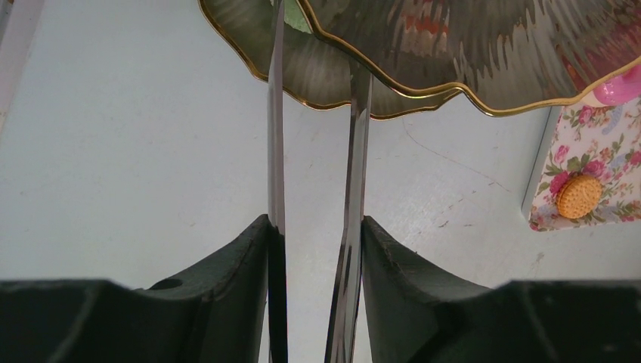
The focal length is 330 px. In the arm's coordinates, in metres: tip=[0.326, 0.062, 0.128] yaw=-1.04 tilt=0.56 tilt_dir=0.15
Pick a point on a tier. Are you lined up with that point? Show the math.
Tier: pixel (469, 54)
Going straight down, the gripper lands at: (284, 152)
Error right in the picture: about 0.055 m
Error up in the picture: about 0.071 m
Picture right, in the arm's axes = (cos(yaw), sin(yaw)) = (cos(-1.04), sin(-1.04)) = (0.506, -0.862)
Picture up, in the arm's axes = (-sin(yaw), cos(yaw)) = (0.862, 0.506)
Move = error right * picture right + error up * picture up = 0.055 * (0.506, -0.862) + 0.071 * (0.862, 0.506) = (0.089, -0.011) m
New position = tip + move = (0.326, 0.062) + (0.089, -0.011) = (0.415, 0.051) m
Length of the move = sqrt(0.089^2 + (-0.011)^2) = 0.090 m
Lined up (within 0.02 m)? 0.090 >= 0.02, so no
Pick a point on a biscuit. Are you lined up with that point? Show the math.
Biscuit: pixel (579, 195)
Going straight down, the gripper lands at: (284, 152)
Error right in the picture: about 0.303 m
Error up in the picture: about -0.065 m
Picture right, in the arm's axes = (cos(yaw), sin(yaw)) = (cos(-1.04), sin(-1.04)) = (0.506, -0.862)
Picture up, in the arm's axes = (-sin(yaw), cos(yaw)) = (0.862, 0.506)
Move = error right * picture right + error up * picture up = 0.303 * (0.506, -0.862) + (-0.065) * (0.862, 0.506) = (0.097, -0.294) m
New position = tip + move = (0.326, 0.062) + (0.097, -0.294) = (0.423, -0.232) m
Length of the move = sqrt(0.097^2 + (-0.294)^2) = 0.310 m
Lined up (within 0.02 m)? 0.310 >= 0.02, so no
